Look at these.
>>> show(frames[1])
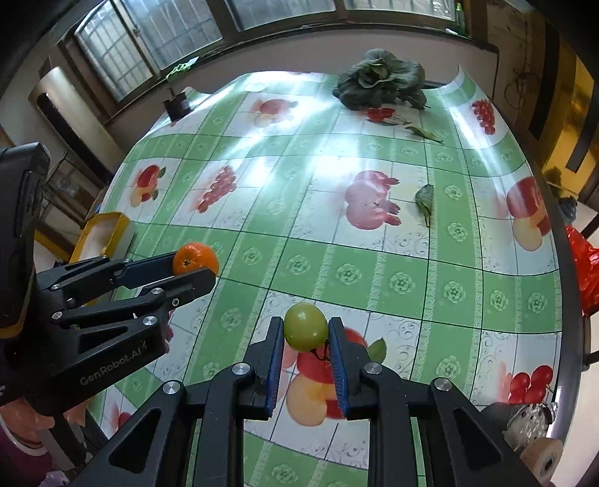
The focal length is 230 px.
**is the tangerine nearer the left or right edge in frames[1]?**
Left.

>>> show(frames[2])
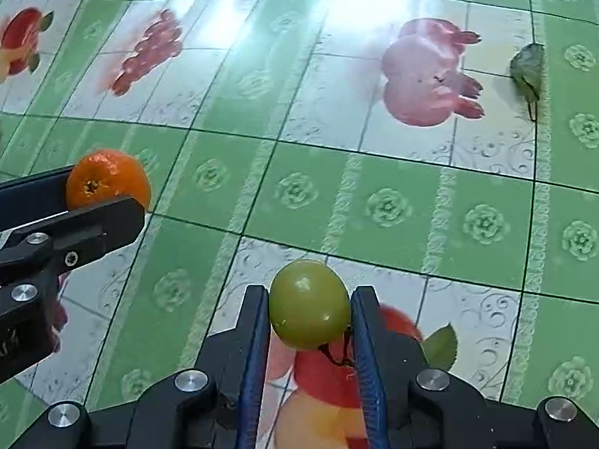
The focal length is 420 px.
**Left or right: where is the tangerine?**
Left.

